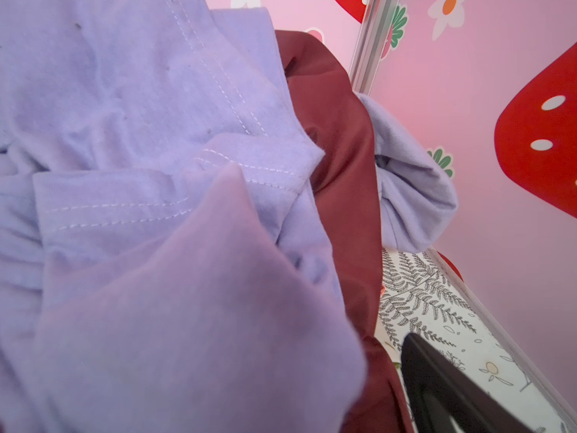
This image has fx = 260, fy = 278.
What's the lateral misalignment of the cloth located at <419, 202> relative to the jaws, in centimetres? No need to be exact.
right by 12 centimetres
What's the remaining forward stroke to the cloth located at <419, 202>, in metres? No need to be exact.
0.13 metres
